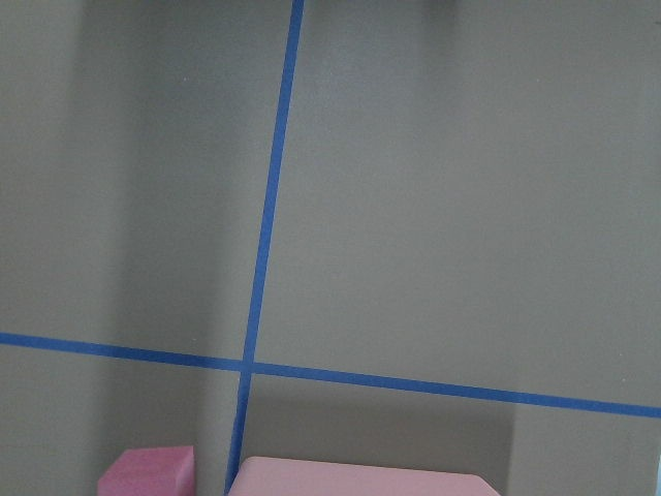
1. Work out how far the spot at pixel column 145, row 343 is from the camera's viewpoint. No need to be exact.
42 cm
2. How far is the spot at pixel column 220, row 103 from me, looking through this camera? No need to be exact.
43 cm
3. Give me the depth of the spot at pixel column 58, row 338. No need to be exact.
42 cm
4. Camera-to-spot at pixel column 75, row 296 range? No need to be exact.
42 cm
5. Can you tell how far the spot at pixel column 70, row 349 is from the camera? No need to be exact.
42 cm
